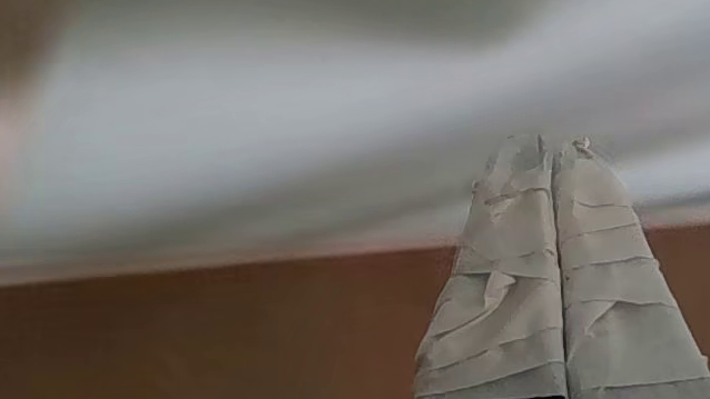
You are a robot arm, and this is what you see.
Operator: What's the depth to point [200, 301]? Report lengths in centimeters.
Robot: Approx. 69 centimeters.
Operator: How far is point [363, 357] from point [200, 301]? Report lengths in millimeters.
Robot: Approx. 175 millimeters.
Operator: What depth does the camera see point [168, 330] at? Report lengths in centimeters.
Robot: Approx. 68 centimeters.
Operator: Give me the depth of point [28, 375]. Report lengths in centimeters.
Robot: Approx. 62 centimeters.
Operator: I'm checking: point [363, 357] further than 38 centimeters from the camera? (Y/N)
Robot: Y.
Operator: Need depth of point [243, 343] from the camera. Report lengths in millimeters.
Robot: Approx. 703 millimeters.
